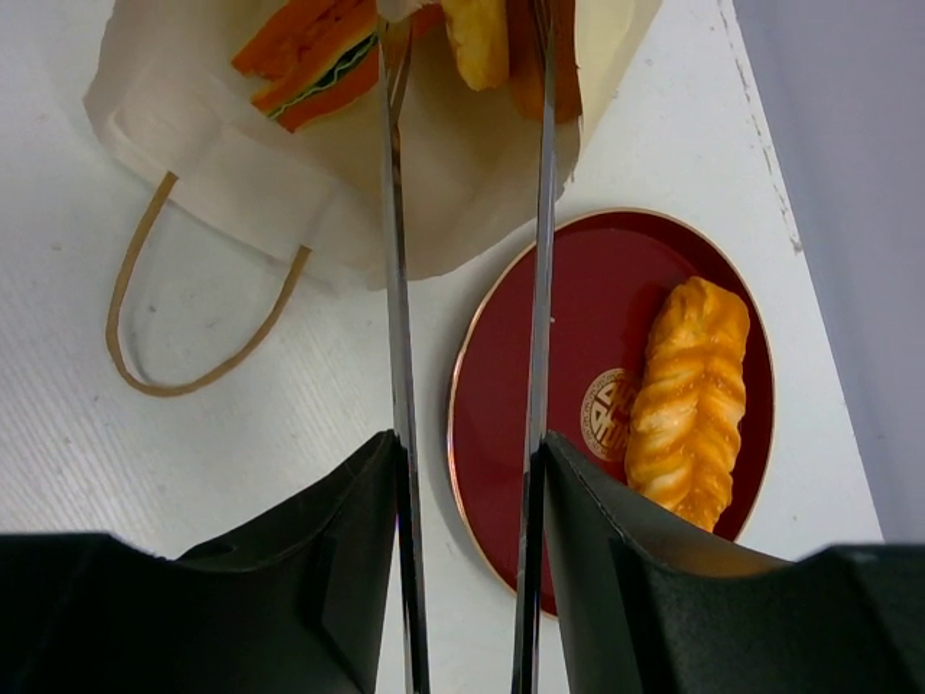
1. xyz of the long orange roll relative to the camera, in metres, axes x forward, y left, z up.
0.418, -0.161, -0.031
